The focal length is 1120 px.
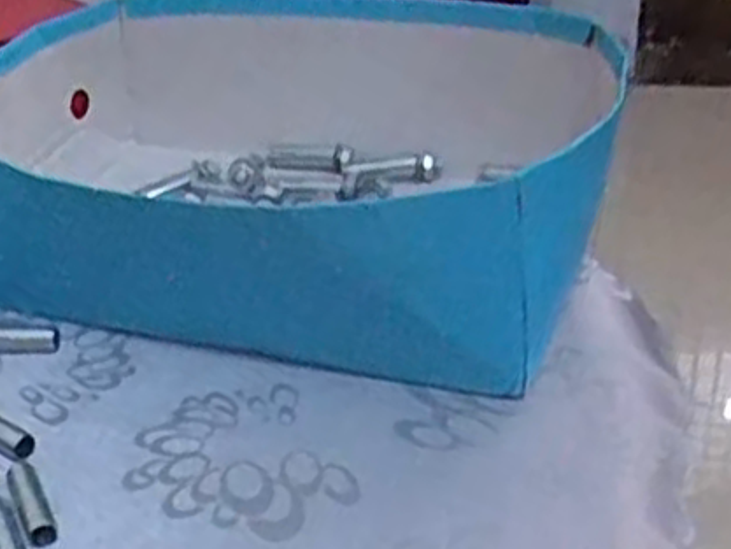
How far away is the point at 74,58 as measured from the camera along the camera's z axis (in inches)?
24.63

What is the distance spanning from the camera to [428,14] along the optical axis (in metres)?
0.61

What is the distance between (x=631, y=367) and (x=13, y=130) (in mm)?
341

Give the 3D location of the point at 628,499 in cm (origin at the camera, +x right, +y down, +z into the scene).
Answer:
(9.6, 8.3, 42.6)

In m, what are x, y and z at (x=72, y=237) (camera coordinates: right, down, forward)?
(-0.128, -0.016, 0.484)

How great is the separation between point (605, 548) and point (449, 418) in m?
0.08

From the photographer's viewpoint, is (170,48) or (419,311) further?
(170,48)

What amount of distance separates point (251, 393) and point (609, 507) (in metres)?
0.15

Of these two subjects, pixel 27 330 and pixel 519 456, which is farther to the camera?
pixel 27 330

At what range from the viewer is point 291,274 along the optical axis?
45.0cm

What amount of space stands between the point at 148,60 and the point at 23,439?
0.29 metres

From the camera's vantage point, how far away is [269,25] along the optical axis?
2.157 ft

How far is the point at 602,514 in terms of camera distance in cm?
41.8

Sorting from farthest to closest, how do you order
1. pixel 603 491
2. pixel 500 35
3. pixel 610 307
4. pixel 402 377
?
pixel 500 35
pixel 610 307
pixel 402 377
pixel 603 491

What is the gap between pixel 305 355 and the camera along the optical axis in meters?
0.49

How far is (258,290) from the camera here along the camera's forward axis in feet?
1.53

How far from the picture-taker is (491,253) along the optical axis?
44.3cm

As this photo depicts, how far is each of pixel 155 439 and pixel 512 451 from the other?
143 millimetres

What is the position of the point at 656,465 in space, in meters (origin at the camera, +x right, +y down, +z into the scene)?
(0.110, 0.073, 0.439)

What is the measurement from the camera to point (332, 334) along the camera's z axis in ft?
1.54

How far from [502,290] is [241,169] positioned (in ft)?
0.65

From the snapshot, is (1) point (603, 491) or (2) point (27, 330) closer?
(1) point (603, 491)

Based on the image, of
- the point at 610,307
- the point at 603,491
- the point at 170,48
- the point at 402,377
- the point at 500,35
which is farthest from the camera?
the point at 170,48
